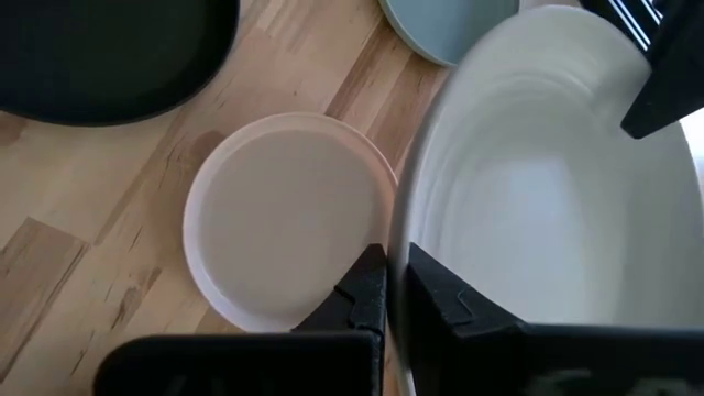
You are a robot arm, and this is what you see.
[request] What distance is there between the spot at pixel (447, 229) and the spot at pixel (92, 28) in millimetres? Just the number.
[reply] 274
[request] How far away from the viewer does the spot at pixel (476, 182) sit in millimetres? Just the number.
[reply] 141
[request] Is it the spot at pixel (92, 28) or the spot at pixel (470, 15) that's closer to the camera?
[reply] spot at pixel (92, 28)
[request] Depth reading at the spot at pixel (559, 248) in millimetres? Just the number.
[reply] 163
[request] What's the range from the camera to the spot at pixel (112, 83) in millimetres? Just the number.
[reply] 246
